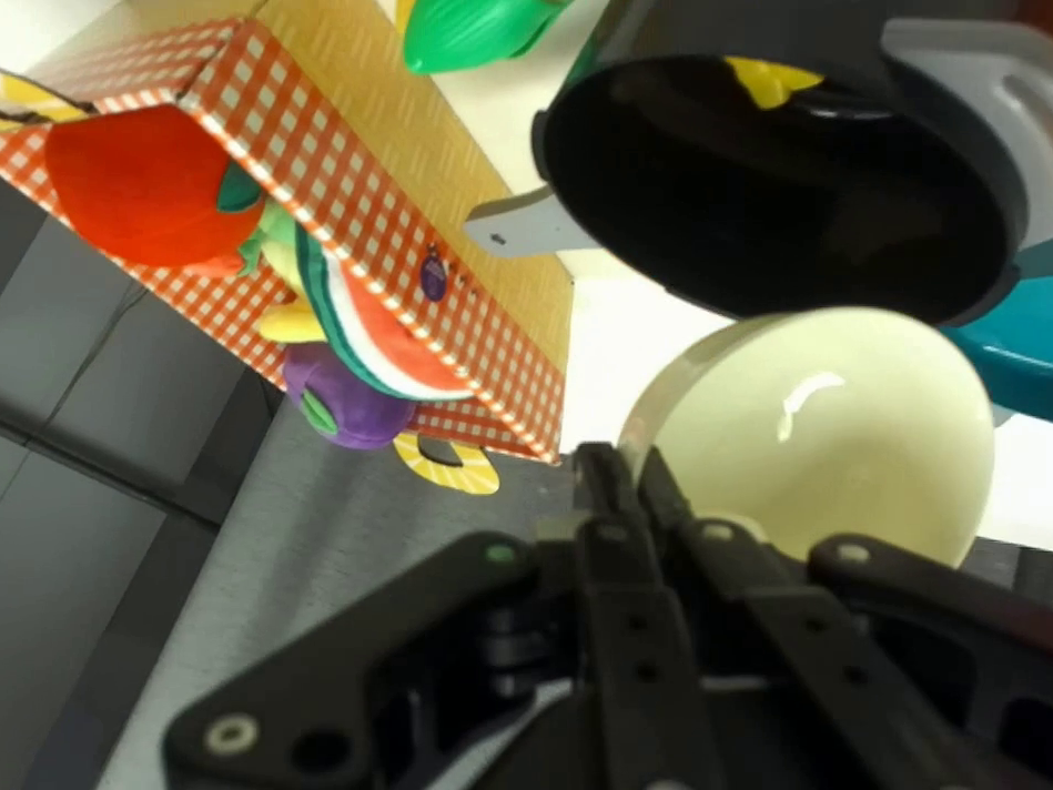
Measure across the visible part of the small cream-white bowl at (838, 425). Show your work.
Real span: about 7.8 cm
Edges: (624, 428), (994, 439)
Span in the image = sqrt((994 - 624)^2 + (439 - 428)^2) = 370 px
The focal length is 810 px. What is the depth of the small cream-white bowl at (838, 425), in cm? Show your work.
Depth = focal length * real span / span in the image = 810 * 7.8 / 370 = 17.1 cm
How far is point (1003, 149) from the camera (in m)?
0.16
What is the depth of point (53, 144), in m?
0.31
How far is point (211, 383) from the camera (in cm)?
280.2
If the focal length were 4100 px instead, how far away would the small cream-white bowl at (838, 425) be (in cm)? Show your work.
Depth = focal length * real span / span in the image = 4100 * 7.8 / 370 = 86.4 cm
